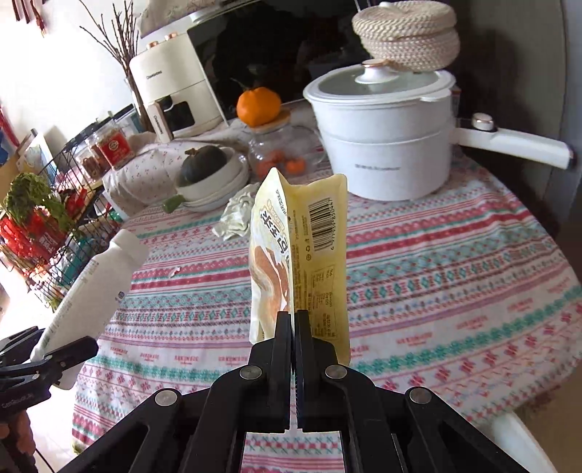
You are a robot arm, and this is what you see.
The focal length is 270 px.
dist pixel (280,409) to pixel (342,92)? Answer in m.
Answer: Approximately 0.397 m.
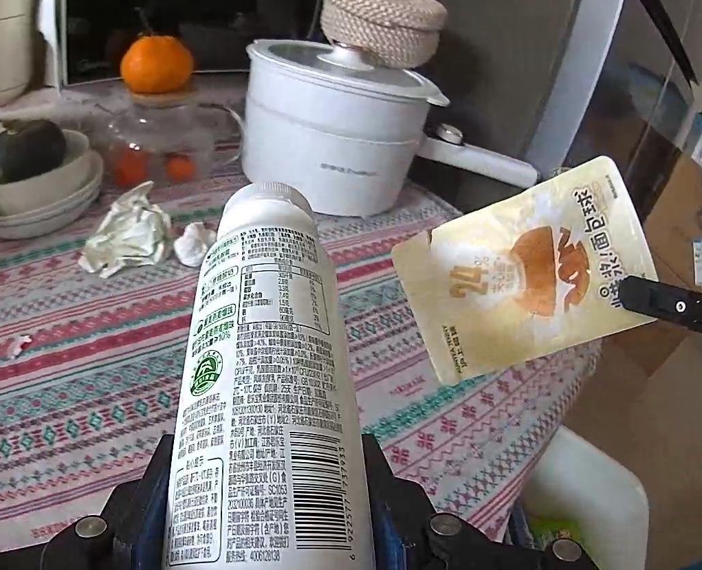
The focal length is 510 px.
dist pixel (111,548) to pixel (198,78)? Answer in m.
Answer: Approximately 0.608 m.
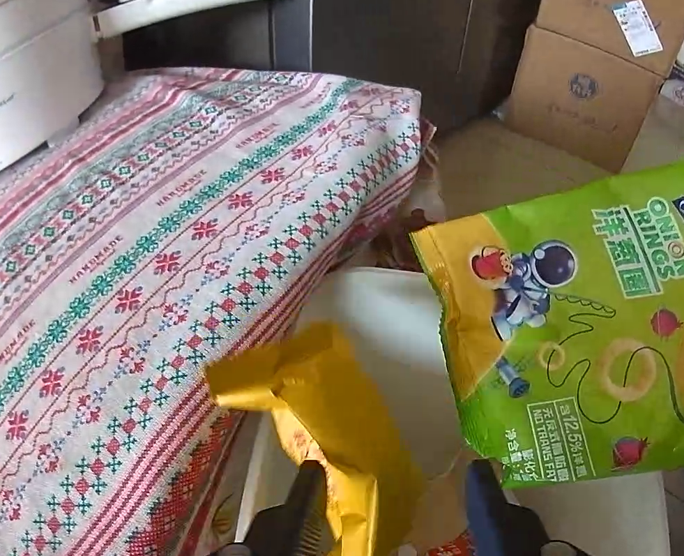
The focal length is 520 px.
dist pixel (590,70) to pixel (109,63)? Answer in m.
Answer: Approximately 0.991 m.
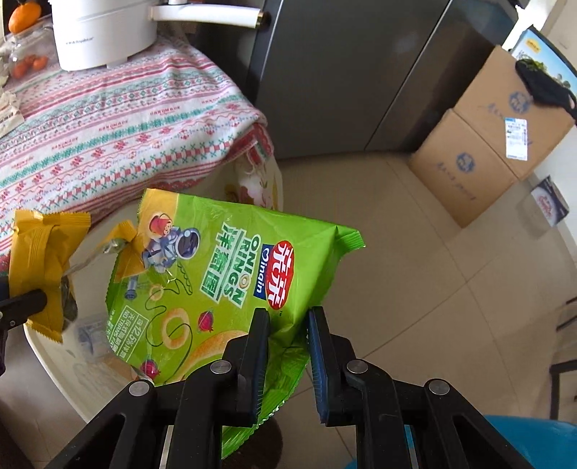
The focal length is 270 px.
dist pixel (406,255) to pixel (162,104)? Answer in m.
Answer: Approximately 0.692 m.
